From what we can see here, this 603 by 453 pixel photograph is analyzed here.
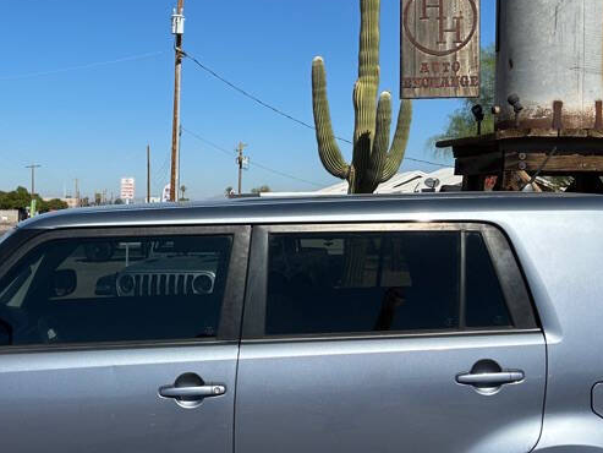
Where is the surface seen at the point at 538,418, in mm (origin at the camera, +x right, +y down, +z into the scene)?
(816, 669, 3345)

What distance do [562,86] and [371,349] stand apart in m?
4.87

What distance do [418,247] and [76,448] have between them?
144 cm

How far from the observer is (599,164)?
25.2 ft

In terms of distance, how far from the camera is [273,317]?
336cm

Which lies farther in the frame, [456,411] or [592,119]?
[592,119]

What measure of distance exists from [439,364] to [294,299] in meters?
0.56

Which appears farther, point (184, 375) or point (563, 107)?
point (563, 107)

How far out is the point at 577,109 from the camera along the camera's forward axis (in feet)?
25.0

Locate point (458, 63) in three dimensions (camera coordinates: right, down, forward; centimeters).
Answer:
(158, -168, 982)

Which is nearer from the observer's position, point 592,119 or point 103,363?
point 103,363

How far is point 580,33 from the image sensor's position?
25.0 feet

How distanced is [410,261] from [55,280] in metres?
1.41

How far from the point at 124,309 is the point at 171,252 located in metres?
0.29

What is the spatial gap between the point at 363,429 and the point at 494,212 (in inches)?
37.2

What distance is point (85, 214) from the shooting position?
3.49m

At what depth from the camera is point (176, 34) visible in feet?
98.6

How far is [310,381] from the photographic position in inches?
128

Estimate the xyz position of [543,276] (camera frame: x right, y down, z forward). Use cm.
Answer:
(86, 18, 347)

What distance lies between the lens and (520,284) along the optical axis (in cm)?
346

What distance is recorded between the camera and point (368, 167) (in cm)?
1346
